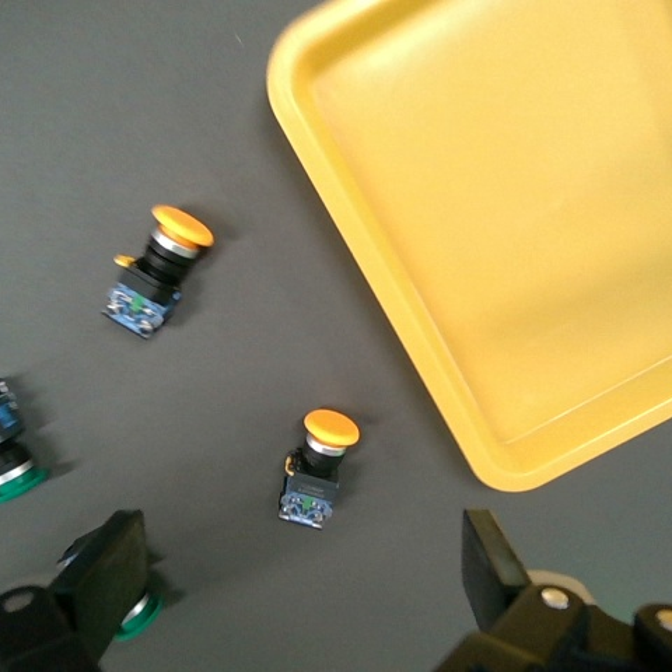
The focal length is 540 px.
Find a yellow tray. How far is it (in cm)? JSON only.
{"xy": [541, 174], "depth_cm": 35.0}
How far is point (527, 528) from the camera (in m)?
0.424
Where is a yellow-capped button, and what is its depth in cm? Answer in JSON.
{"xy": [329, 427], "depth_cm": 37.0}
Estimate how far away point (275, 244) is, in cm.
35.9
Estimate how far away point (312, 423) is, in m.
0.369
